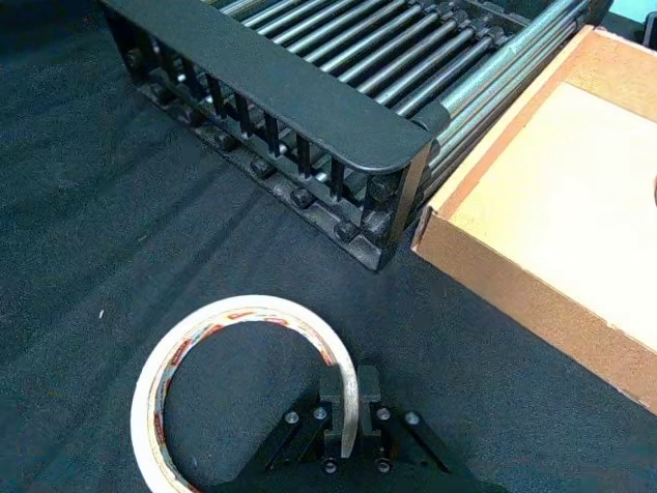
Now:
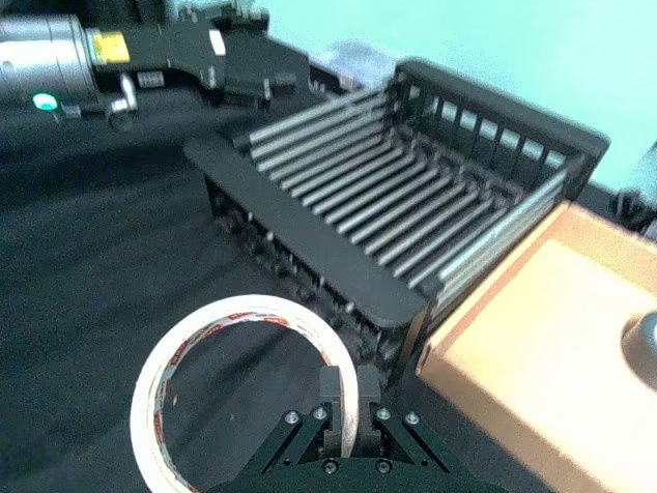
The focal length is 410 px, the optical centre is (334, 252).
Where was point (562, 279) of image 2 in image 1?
[580, 126]
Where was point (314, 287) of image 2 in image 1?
[272, 156]
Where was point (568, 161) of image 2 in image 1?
out of view
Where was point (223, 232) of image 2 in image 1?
[148, 103]
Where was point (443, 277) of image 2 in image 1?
[446, 106]
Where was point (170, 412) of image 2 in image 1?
[98, 329]
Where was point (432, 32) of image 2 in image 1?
out of view
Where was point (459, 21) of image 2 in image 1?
out of view
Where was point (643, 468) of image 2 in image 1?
out of view
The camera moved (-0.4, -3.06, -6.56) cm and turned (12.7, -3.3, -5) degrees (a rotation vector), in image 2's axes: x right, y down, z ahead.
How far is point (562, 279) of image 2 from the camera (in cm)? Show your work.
Same point in image 1: (580, 126)
Lens distortion: small
Corrected for the turn = (580, 126) rotated by (-12.7, 3.3, 5) degrees = (610, 240)
Parallax in x = 610 - 562 = 48 px
Pixels from centre = 610 - 334 = 276 px
Depth = (focal length * move right - pixels from centre * move ahead) / parallax = (410 * (-0.4) - 276 * (-6.56)) / 48 = (-164 - (-1810.56)) / 48 = 1646.56 / 48 = 34.3 cm
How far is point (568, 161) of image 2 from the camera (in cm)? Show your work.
Same point in image 1: out of view, so can't triangulate
Depth by eye ≈ 32.0 cm
